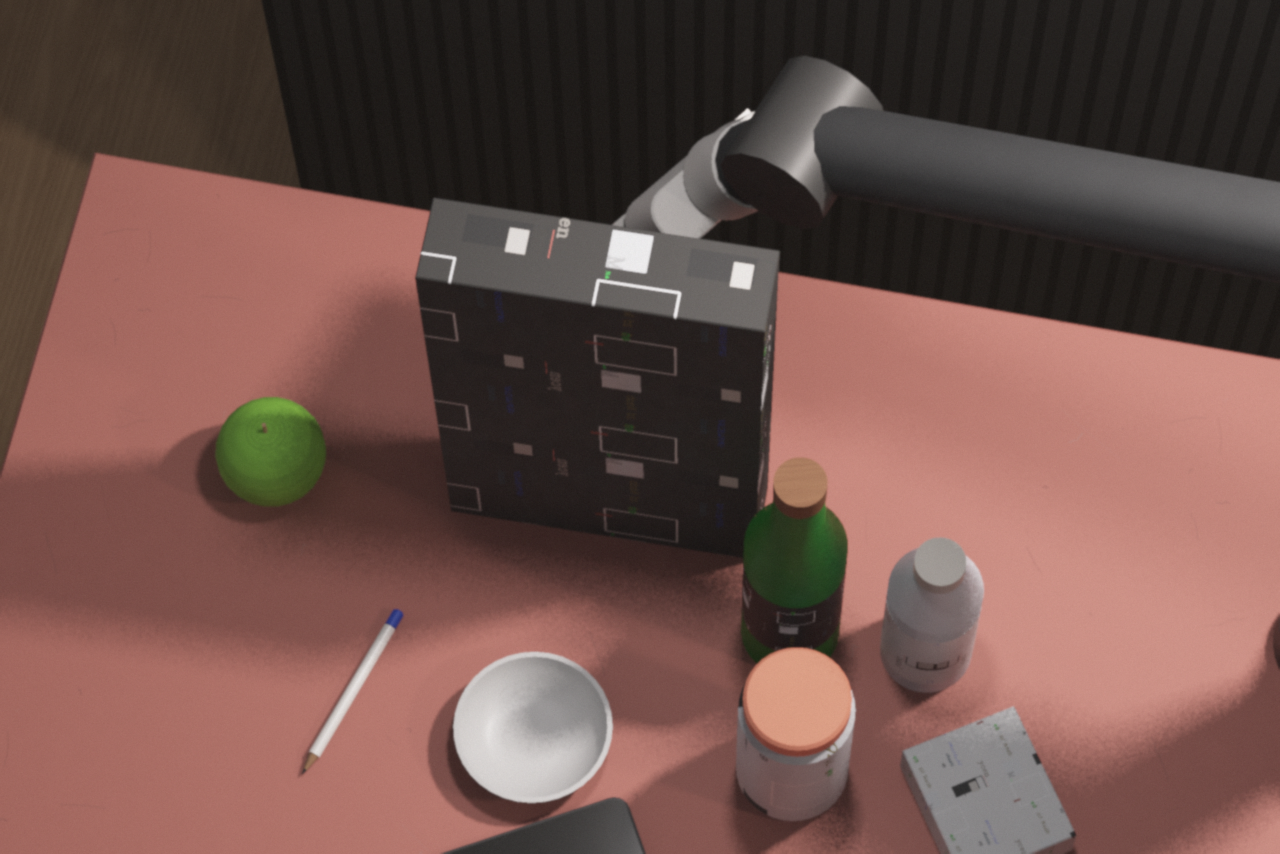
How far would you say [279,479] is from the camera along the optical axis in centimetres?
223.5

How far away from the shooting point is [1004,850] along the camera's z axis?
84.88 inches

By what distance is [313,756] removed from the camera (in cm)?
220.9

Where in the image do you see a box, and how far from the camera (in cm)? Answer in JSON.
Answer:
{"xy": [600, 374], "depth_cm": 205.1}

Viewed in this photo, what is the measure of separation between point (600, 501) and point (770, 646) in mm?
136

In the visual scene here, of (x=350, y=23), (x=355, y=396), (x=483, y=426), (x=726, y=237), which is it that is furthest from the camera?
(x=726, y=237)

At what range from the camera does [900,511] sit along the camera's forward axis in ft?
7.467

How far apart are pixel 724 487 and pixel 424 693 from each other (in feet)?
0.752

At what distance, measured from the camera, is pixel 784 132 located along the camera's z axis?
1.986 metres

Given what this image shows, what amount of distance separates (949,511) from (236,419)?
442 mm

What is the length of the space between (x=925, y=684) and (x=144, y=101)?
4.695 ft

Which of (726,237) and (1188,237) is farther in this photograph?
(726,237)

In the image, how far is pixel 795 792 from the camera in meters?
2.140

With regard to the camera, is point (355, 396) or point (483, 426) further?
point (355, 396)

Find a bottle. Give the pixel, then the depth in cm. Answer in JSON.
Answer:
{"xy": [794, 566], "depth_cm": 209.0}

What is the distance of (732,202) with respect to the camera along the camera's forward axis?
2.083 meters

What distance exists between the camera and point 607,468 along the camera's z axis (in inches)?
85.53

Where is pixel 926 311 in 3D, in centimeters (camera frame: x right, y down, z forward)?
(18.1, -7.3, 233.1)

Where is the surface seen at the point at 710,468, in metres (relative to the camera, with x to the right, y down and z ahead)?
(0.041, 0.024, 2.145)
